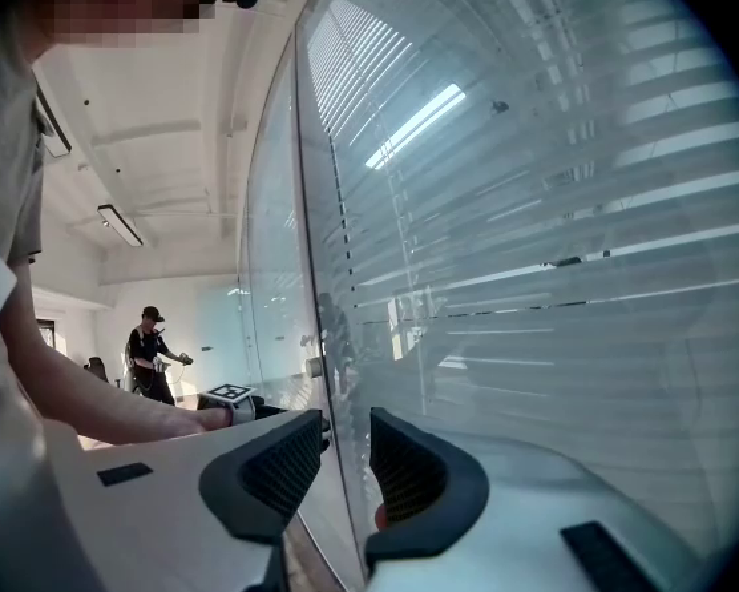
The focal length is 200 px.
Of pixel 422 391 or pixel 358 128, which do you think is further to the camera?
pixel 358 128

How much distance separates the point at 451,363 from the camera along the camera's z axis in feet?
0.48

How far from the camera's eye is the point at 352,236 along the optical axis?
0.24 m

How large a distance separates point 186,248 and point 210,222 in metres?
0.82

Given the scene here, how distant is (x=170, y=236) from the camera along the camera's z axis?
3.05 m

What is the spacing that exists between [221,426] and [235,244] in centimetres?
486.5

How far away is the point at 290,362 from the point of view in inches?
19.89

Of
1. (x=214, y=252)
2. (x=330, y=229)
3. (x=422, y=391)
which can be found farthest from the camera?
(x=214, y=252)

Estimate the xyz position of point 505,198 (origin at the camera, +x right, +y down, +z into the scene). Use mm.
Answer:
(85, -61, 109)

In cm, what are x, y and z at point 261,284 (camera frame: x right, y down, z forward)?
(-50.5, -6.2, 86.4)

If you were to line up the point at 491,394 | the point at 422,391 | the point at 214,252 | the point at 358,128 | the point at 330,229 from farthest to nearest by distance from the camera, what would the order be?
the point at 214,252
the point at 330,229
the point at 358,128
the point at 422,391
the point at 491,394

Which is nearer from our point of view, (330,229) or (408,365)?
(408,365)

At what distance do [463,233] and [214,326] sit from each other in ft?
14.96

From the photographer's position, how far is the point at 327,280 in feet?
0.95

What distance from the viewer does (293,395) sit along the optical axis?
50.8 centimetres

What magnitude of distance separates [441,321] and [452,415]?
0.08 m

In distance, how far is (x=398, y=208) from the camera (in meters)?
0.18

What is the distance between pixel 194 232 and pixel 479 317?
5.20m

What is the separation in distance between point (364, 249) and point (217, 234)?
16.339ft

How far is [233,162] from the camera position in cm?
221.2

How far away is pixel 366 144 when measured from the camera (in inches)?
8.29

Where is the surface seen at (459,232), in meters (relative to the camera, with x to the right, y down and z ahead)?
(0.064, -0.046, 0.138)

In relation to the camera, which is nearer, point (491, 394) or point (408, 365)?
point (491, 394)
